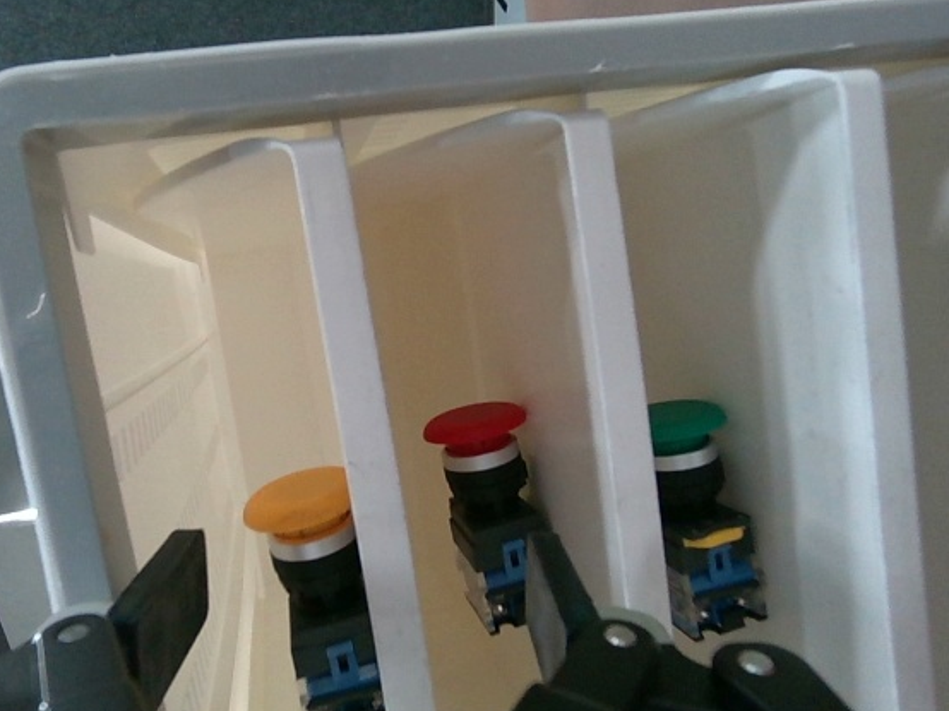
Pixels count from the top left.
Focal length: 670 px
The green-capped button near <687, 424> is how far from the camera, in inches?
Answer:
9.2 in
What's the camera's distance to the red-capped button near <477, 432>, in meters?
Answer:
0.238 m
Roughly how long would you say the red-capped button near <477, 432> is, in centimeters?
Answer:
3.7 cm
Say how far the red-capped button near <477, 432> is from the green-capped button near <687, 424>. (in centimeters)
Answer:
7.5 cm
